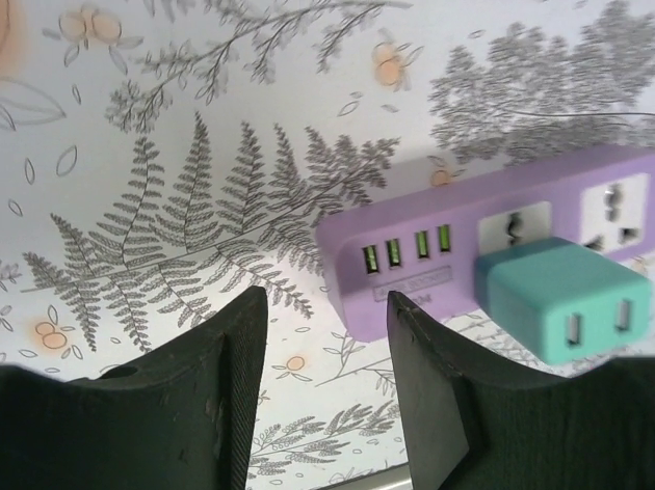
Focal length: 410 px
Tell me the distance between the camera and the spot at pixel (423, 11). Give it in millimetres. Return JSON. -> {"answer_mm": 162}
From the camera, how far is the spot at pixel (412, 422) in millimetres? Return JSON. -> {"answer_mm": 102}
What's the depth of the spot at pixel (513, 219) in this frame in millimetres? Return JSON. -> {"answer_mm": 168}
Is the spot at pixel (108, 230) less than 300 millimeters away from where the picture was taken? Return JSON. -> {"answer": true}
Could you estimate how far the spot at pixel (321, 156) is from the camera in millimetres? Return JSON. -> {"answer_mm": 172}
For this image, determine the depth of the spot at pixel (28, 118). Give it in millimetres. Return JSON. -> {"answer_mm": 142}
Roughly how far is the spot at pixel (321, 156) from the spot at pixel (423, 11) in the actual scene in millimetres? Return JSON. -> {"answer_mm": 70}
